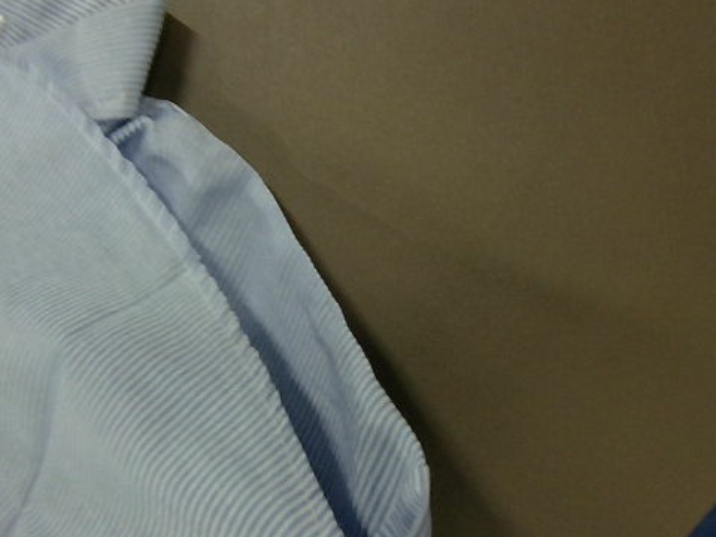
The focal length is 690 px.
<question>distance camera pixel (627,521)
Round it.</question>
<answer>Depth: 21 centimeters.</answer>
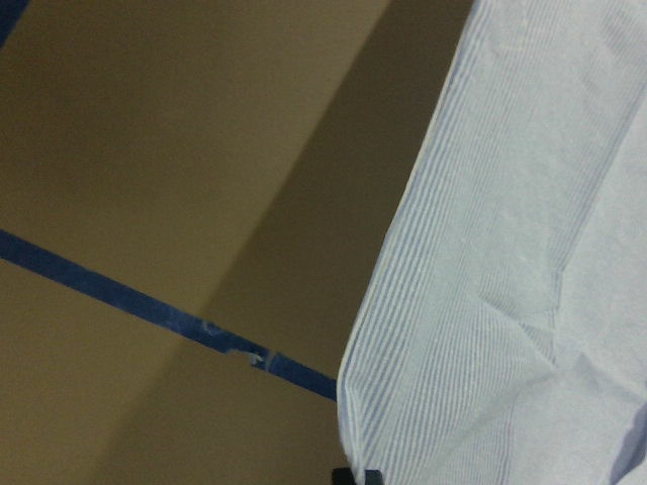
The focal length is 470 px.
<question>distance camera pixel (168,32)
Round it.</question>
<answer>Depth: 19 centimeters.</answer>
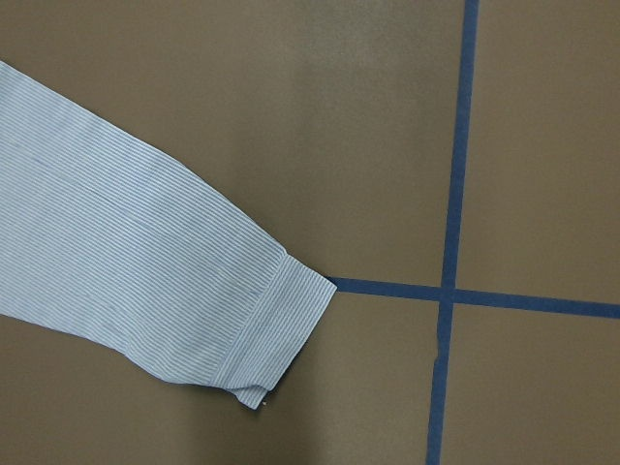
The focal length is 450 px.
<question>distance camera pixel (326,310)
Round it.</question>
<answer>Depth: 32 centimeters.</answer>
